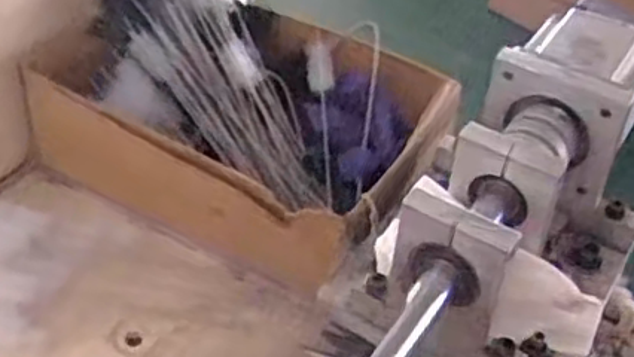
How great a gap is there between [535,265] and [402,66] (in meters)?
0.23

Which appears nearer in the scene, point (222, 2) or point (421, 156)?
point (421, 156)

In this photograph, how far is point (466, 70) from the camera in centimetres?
238.3

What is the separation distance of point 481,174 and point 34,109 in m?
0.35

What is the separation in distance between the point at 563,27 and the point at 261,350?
29.4cm

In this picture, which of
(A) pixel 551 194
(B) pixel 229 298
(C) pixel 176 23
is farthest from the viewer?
(C) pixel 176 23

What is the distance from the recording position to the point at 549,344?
51.8cm

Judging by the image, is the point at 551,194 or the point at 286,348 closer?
the point at 551,194

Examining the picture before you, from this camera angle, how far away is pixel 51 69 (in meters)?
0.68

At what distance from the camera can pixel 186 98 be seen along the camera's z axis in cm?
66.8

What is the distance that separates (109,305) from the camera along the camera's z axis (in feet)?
2.02

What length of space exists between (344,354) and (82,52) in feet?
1.07

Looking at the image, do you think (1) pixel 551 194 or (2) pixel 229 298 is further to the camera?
(2) pixel 229 298

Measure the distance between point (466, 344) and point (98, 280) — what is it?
272 mm

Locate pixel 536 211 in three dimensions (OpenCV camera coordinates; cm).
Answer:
(12.3, 1.9, 49.5)

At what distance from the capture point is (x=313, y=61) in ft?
2.31

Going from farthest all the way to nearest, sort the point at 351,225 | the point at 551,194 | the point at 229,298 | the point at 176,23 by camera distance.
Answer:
1. the point at 176,23
2. the point at 229,298
3. the point at 351,225
4. the point at 551,194

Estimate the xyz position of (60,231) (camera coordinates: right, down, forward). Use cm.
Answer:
(-18.2, 3.7, 64.5)

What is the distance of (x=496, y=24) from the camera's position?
2.41 m

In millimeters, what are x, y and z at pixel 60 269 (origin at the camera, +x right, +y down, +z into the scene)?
(-176, 62, 626)

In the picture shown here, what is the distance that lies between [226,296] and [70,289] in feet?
0.35

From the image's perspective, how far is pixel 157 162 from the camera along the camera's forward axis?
62.0 cm

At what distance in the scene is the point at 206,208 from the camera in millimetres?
621
